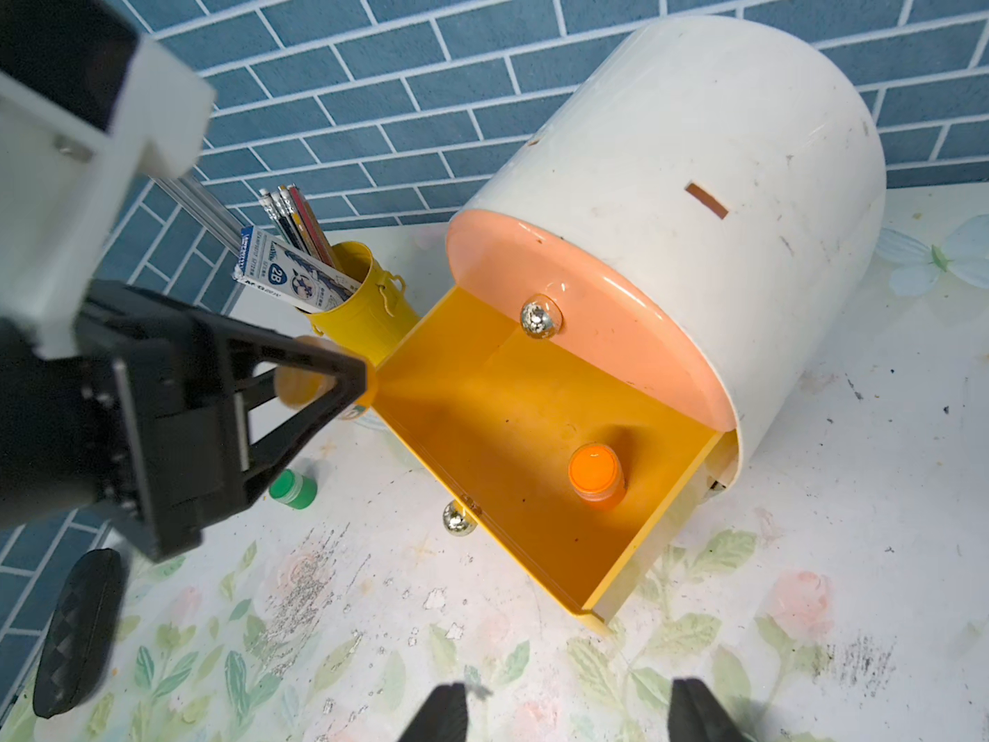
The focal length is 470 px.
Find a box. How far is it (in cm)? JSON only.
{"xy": [281, 270], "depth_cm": 43.1}
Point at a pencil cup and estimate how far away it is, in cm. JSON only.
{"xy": [369, 323], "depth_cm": 49.0}
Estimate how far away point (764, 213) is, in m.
0.228
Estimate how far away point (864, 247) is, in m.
0.284
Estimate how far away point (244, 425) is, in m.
0.156
